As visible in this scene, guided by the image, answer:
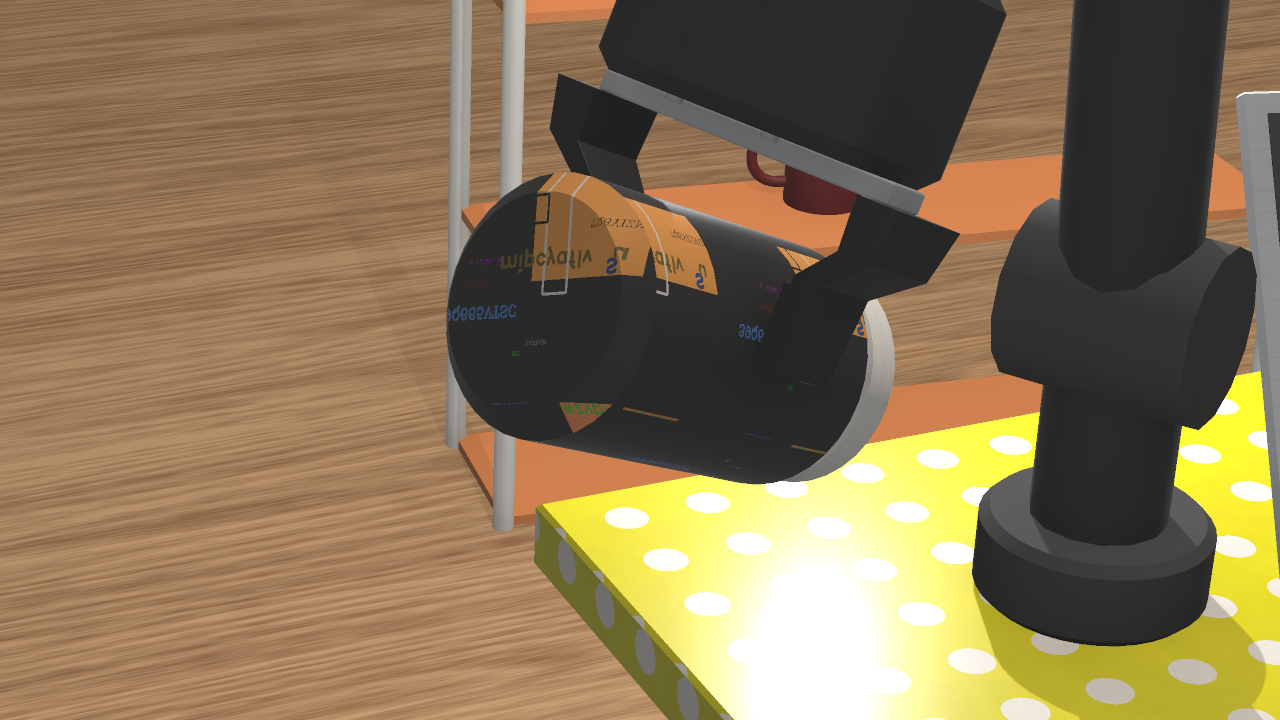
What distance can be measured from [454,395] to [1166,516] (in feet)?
4.859

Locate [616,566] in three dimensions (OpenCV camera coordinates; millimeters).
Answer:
(-9, 81, 1059)

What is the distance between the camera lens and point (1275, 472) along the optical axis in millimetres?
1042

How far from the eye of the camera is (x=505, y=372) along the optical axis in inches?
26.39

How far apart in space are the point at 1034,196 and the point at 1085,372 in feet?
4.938

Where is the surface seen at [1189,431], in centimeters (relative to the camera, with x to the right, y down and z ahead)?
(24.3, 3.2, 118.9)

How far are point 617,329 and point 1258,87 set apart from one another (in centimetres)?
299.2

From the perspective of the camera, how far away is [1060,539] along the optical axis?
1.021 metres

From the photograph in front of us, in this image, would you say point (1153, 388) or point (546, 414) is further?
point (1153, 388)

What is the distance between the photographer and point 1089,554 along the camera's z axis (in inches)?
39.81

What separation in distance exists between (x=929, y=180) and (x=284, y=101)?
2.680m

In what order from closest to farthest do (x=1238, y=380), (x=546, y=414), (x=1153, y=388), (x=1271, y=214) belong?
1. (x=546, y=414)
2. (x=1153, y=388)
3. (x=1271, y=214)
4. (x=1238, y=380)

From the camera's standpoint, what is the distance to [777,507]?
1109mm

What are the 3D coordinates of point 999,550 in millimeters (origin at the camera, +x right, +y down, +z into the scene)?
(137, 73, 1024)

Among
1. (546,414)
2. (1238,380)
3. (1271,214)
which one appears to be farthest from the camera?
(1238,380)

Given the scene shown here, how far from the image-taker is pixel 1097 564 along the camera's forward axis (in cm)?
100.5

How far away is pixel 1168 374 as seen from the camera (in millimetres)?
965

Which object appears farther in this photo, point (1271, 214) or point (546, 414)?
point (1271, 214)

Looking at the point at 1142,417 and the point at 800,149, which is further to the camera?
the point at 1142,417

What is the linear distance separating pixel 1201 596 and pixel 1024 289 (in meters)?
0.143

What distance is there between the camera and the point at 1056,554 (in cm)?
101.0

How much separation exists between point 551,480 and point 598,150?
1.692 meters

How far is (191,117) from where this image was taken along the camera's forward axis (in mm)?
3247
